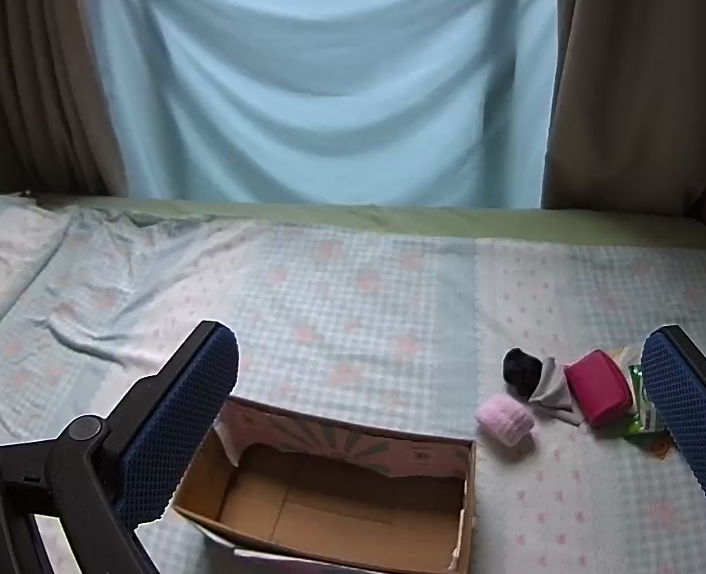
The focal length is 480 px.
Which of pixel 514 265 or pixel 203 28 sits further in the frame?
pixel 203 28

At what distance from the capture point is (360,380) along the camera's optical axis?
2.384 feet

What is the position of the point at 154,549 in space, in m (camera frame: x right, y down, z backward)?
(-0.275, 0.357, -0.535)

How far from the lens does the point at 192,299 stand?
89.5 cm

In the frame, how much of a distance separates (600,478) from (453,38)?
0.951m

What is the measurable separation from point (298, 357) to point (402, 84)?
0.707 metres

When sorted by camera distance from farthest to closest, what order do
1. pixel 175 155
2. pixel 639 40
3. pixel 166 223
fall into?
pixel 175 155 → pixel 166 223 → pixel 639 40

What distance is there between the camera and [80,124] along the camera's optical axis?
3.725 ft

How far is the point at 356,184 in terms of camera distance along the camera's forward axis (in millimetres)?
1300

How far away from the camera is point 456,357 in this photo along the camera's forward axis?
73.4 centimetres

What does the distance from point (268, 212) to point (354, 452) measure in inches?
25.51

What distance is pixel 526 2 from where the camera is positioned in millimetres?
890

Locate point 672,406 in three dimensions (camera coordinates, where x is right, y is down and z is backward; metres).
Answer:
(0.073, 0.032, -0.094)

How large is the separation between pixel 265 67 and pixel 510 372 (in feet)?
3.071

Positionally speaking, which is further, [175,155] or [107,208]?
[175,155]

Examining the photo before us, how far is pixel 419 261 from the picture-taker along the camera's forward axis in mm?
901

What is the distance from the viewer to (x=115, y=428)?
0.285 ft

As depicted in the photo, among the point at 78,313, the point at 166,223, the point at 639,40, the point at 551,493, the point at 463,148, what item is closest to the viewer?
the point at 551,493

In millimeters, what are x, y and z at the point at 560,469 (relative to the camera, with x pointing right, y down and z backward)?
(259, 255, -567)

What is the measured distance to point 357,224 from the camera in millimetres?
1017

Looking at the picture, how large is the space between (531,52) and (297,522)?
1053mm

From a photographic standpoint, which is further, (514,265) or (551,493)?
(514,265)

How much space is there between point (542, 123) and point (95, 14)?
1.305 m
